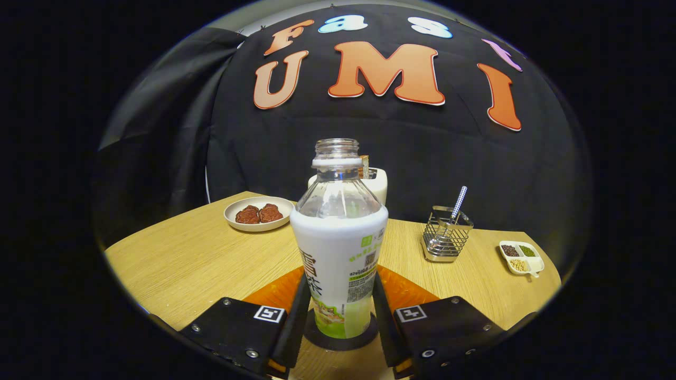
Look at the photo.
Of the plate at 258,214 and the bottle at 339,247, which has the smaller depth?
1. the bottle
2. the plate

1.

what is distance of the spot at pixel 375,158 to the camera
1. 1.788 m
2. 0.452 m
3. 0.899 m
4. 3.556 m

2.

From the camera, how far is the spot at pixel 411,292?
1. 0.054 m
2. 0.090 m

2.

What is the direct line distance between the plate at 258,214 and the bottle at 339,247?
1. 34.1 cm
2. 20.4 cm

1.

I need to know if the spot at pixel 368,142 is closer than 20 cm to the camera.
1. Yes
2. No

2.

